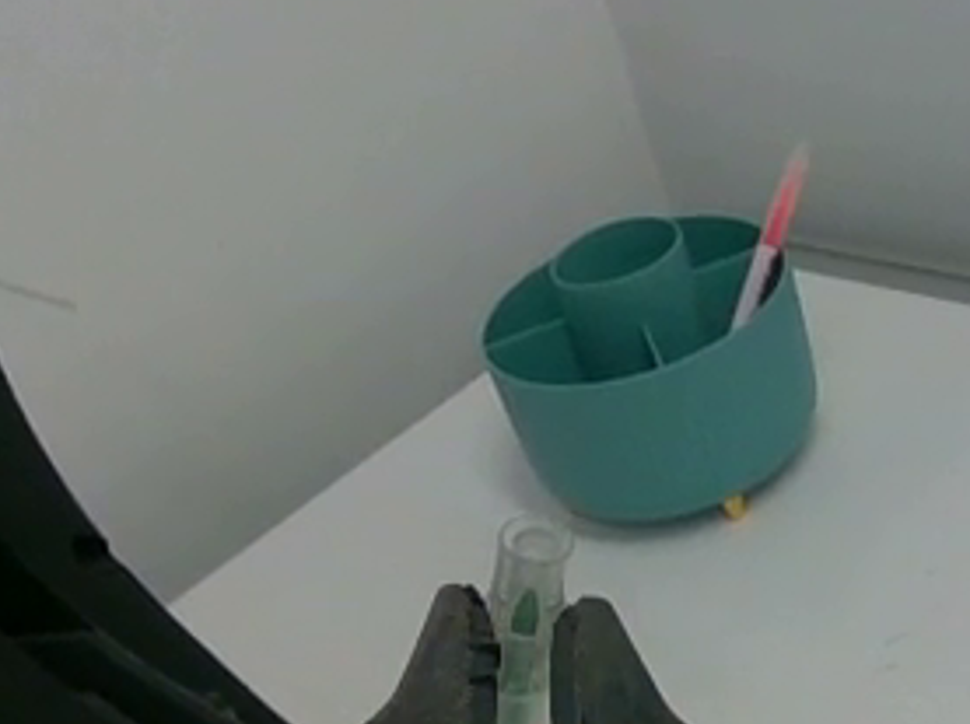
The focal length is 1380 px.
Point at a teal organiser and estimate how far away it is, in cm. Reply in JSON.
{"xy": [649, 410], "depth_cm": 58.9}
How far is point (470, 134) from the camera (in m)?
0.884
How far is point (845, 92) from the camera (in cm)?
81.3
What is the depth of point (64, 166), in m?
0.732
